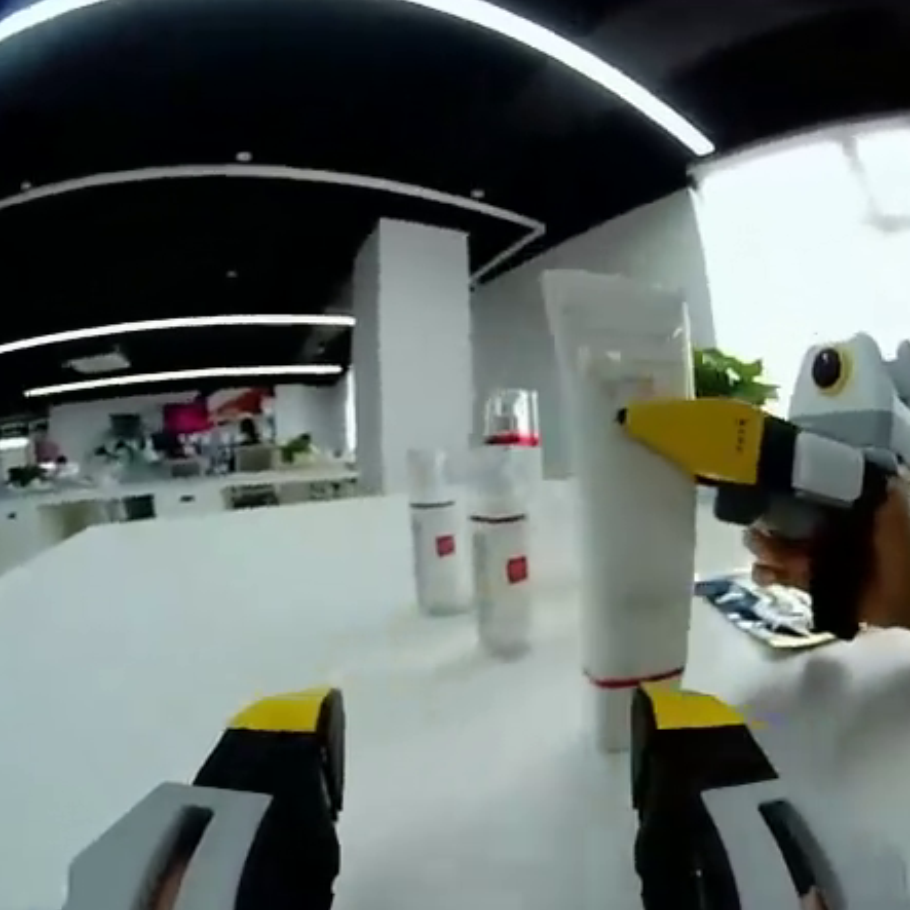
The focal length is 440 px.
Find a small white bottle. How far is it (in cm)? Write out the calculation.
Position in the image: (500, 512)
Opposite edges: (474, 552), (529, 550)
Span in pixels = √((529 − 474)² + (552 − 550)²) = 55 px
Real span ≈ 3.1 cm
Distance = focal length × real span / span in pixels = 440 × 3.1 / 55 = 24.8 cm
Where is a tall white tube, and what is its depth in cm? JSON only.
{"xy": [623, 331], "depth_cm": 12.7}
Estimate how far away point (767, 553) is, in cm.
18.1
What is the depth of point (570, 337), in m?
0.129
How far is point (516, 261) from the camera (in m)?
3.411
